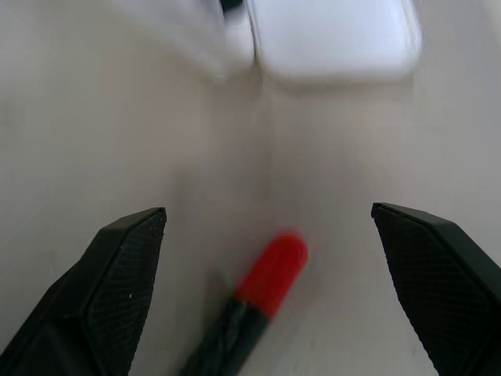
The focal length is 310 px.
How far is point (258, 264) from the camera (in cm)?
12.8
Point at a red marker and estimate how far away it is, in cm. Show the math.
Pixel: (225, 348)
Endpoints: (230, 299), (267, 325)
Apparent size = √((267 - 230)² + (325 - 299)²) = 45 px
True size ≈ 1.8 cm
Distance = focal length × true size / apparent size = 310 × 1.8 / 45 = 12.4 cm
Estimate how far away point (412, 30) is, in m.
0.171
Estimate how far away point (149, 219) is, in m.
0.087
